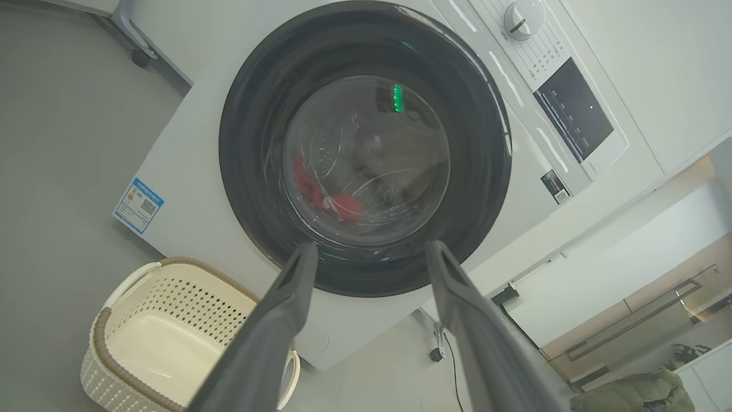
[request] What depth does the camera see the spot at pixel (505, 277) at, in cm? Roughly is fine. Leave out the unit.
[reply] 116
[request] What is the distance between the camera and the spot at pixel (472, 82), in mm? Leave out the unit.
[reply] 386
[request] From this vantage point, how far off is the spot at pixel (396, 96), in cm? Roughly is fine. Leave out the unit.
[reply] 45
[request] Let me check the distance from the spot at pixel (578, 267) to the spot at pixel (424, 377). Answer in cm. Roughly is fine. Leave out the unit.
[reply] 246
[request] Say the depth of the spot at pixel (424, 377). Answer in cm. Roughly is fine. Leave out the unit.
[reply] 104
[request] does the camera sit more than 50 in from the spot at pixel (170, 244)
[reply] Nope.
